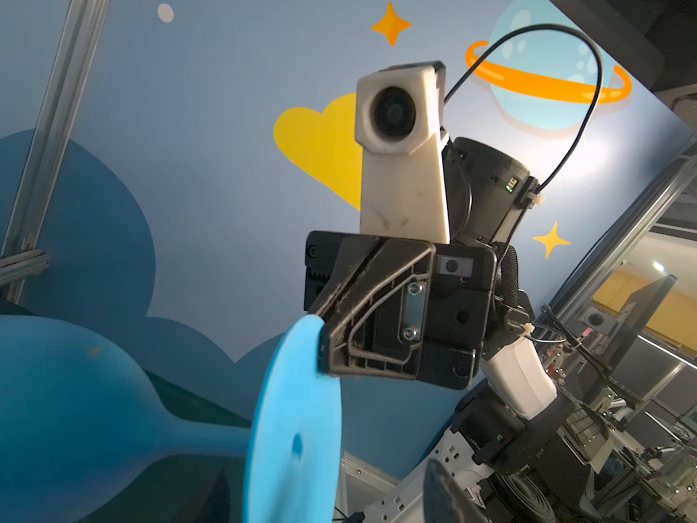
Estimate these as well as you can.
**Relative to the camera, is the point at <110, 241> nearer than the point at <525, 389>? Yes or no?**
No.

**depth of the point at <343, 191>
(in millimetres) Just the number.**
671

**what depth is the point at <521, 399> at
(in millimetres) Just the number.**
366

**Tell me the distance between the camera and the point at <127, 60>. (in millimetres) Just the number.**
579

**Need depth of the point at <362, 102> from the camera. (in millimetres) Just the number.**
154

